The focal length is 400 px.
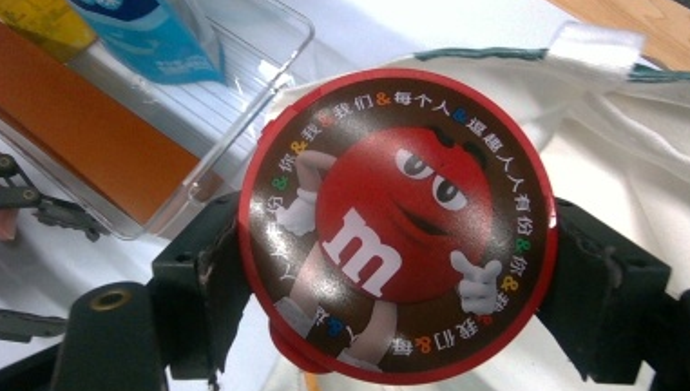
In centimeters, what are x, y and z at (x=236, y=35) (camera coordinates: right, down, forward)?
(-8.7, -12.9, 31.7)

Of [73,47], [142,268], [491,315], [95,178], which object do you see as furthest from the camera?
[73,47]

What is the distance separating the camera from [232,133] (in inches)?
8.37

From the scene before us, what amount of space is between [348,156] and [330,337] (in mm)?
38

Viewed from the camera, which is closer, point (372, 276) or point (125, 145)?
point (372, 276)

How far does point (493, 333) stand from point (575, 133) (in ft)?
0.65

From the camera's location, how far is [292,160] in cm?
8.5

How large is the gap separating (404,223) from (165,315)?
49mm

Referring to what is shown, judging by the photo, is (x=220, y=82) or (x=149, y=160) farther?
(x=220, y=82)

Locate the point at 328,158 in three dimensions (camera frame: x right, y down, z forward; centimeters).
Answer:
(-0.3, -0.8, 8.5)

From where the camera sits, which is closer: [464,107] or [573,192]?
[464,107]

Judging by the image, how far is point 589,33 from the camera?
119mm

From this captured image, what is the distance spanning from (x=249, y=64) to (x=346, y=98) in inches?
9.88

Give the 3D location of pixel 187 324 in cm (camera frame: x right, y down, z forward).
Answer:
(-2.8, 2.3, 6.9)

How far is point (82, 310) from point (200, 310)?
0.058 ft

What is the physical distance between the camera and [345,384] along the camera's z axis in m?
0.23

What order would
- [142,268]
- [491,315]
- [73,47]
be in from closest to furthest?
[491,315], [142,268], [73,47]

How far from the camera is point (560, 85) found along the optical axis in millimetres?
180

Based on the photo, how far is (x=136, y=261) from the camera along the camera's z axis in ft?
0.89

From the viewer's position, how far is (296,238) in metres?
0.08

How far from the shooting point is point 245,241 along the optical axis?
0.273ft

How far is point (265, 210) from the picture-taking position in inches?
3.30

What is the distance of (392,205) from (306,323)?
3.0 centimetres
